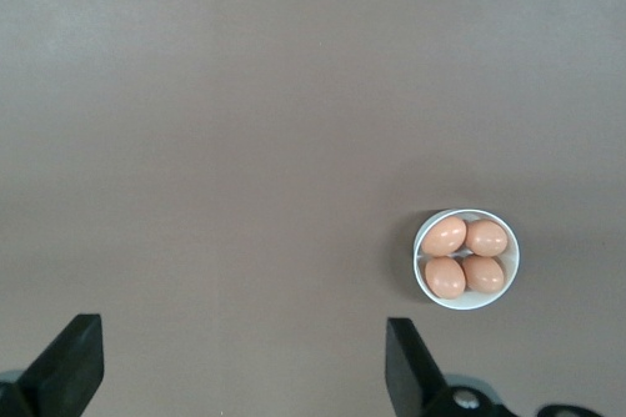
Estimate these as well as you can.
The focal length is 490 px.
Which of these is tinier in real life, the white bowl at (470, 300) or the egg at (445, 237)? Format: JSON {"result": "egg"}
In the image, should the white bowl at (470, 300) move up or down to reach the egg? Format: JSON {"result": "up"}
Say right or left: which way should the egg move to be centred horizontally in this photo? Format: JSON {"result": "left"}
